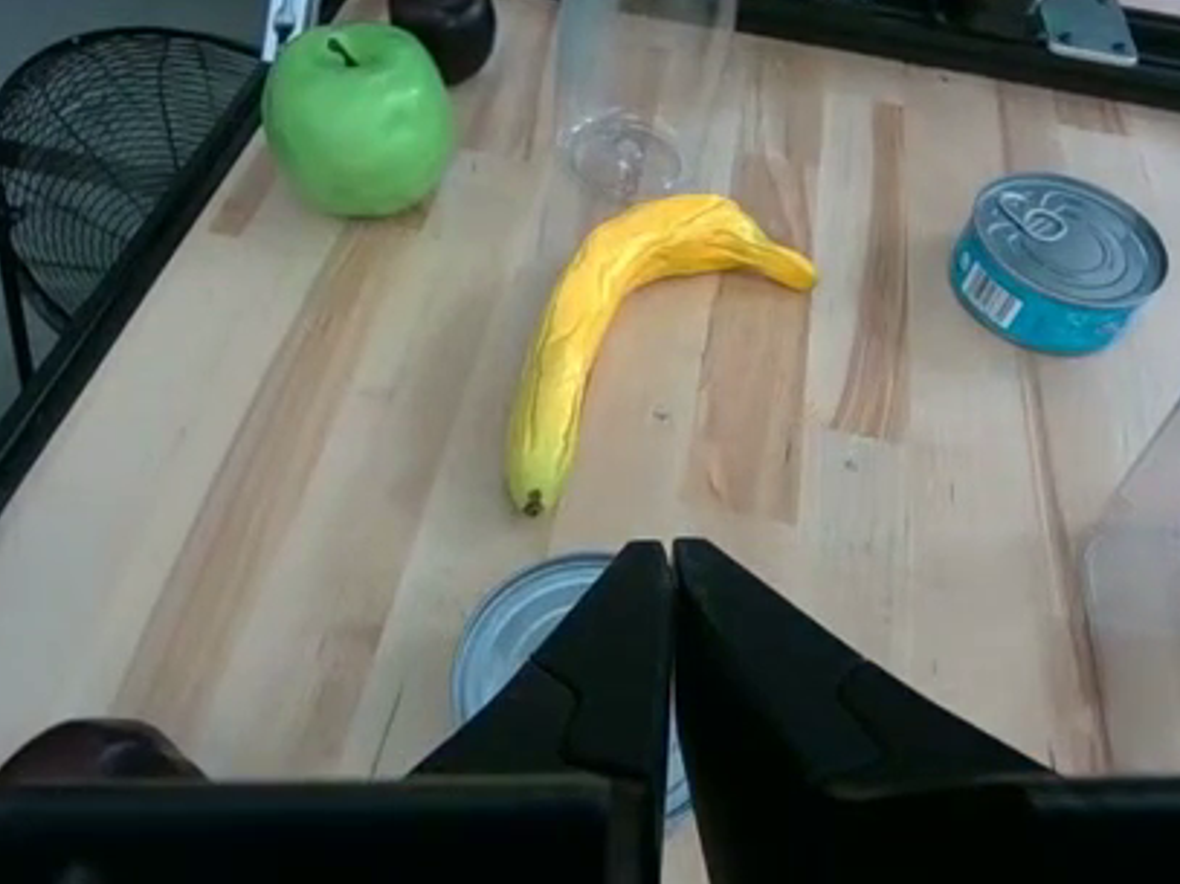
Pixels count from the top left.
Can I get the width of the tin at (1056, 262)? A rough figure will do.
3 inches.
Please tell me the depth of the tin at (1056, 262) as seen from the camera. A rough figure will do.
16 inches.
